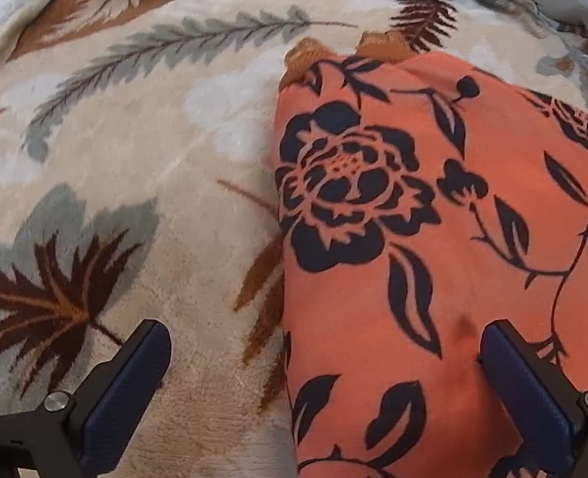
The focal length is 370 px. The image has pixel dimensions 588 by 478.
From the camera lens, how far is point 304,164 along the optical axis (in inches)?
5.62

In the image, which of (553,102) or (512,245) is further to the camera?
(553,102)

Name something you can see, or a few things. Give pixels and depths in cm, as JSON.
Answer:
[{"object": "orange cloth", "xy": [474, 237], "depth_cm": 12.3}, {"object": "blanket", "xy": [85, 142], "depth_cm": 19.2}]

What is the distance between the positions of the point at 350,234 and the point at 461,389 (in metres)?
0.063

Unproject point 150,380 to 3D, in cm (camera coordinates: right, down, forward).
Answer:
(-4.3, 4.3, 9.8)

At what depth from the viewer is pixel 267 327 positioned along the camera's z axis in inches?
6.21

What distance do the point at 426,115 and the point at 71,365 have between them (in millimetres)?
195

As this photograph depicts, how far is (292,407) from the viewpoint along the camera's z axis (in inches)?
4.54

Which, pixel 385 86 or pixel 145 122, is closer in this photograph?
pixel 385 86

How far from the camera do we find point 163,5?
259mm

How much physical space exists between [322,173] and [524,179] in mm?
88

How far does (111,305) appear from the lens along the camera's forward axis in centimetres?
15.4

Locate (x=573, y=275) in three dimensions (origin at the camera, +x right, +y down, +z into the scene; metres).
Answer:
(0.112, 0.017, 0.116)

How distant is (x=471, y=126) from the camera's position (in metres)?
0.146

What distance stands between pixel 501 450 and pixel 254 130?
0.194 meters

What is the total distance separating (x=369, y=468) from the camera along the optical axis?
0.089m

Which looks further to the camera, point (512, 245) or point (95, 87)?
point (95, 87)

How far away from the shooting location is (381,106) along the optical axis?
0.469 feet
